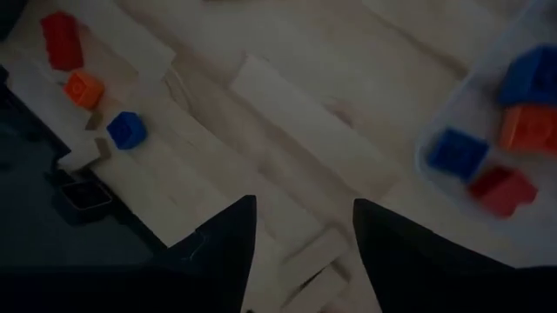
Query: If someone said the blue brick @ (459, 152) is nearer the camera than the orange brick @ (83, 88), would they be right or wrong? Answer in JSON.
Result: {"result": "right"}
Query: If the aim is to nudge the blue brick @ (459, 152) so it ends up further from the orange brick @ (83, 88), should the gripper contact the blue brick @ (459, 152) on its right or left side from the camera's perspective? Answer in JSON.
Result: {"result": "left"}
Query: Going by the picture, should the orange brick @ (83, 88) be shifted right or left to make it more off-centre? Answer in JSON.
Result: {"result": "left"}
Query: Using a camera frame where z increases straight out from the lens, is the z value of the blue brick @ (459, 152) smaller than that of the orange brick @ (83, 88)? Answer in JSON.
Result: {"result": "yes"}
